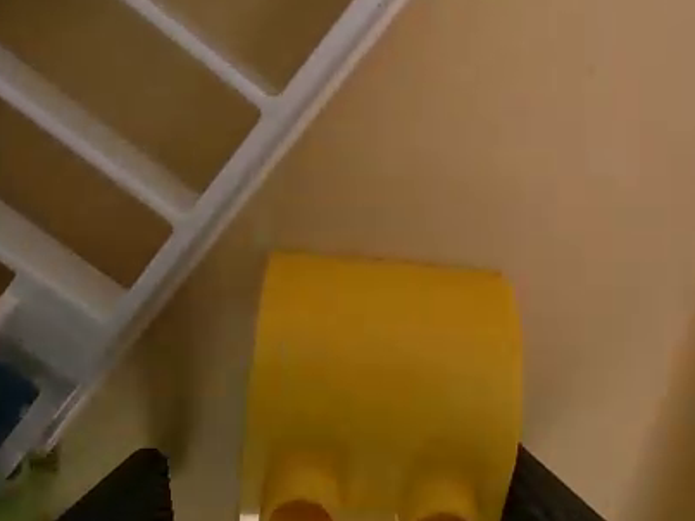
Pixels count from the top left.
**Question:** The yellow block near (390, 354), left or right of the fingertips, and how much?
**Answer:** right 0.007 m

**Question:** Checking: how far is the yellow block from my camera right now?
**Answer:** 0.076 m

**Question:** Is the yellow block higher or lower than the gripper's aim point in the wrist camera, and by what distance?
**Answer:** up 0.027 m

